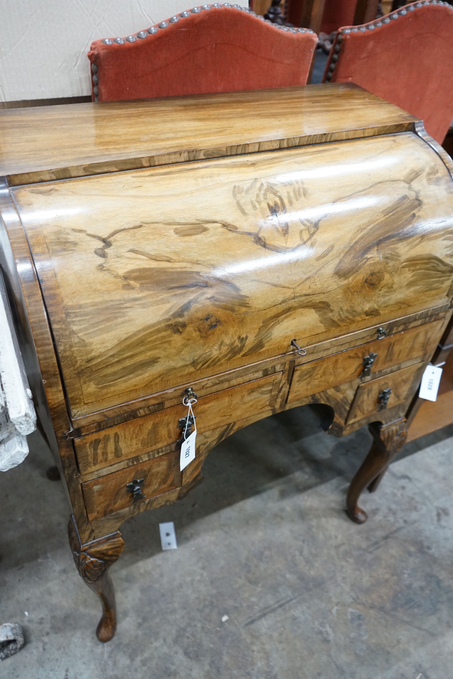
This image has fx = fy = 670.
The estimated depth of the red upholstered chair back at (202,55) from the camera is 130.8 centimeters.
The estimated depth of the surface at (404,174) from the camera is 115.6 centimeters.
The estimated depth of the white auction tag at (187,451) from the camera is 111.2 centimeters.
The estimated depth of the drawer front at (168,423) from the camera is 107.1 centimeters.
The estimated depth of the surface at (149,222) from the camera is 97.7 centimeters.
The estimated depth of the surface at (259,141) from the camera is 109.5 centimeters.
